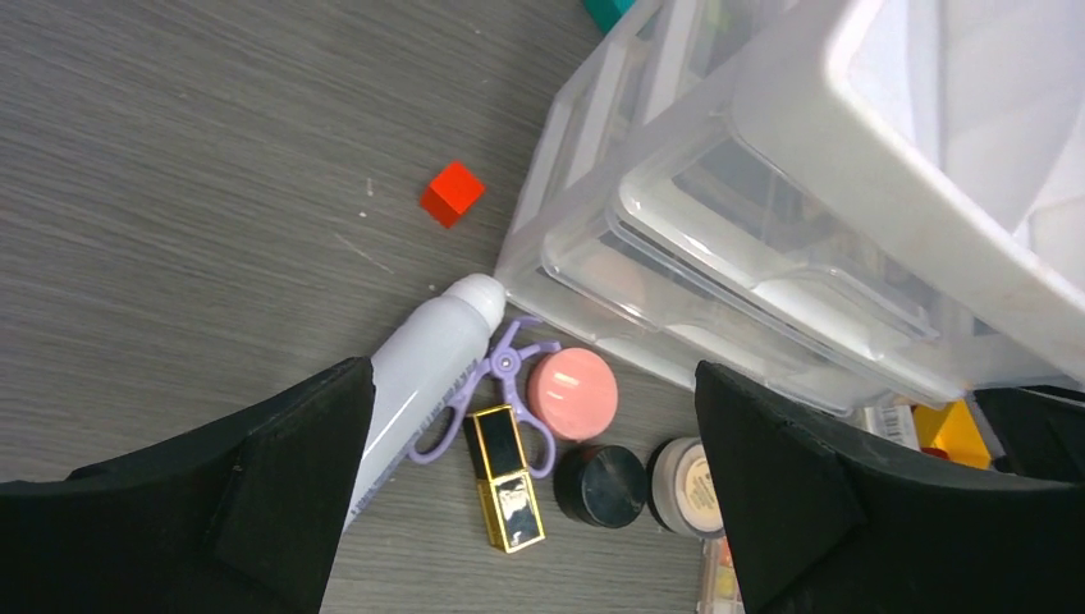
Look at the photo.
**Compared with 5.1 centimetres, is the small red cube at [453, 191] narrower?
A. Yes B. No**
A

**In the camera image, is the small red cube at [453, 191] up or down from the white bottle at [431, 352]?
A. down B. up**
B

**Which is it in the photo: is the organizer at [800, 218] to the left or to the right of the small red cube at [453, 191]?
A. left B. right**
B

**Is the organizer at [800, 218] positioned on the right or on the left of the white bottle at [431, 352], as seen in the image?
A. right B. left**
A

**If the small red cube at [453, 191] were pushed to the organizer at [800, 218], would it move closer to the viewer or farther from the viewer?
A. farther B. closer**
B

**Is the organizer at [800, 218] located up or down from the white bottle at [431, 352], as seen in the picture?
A. down B. up**
B

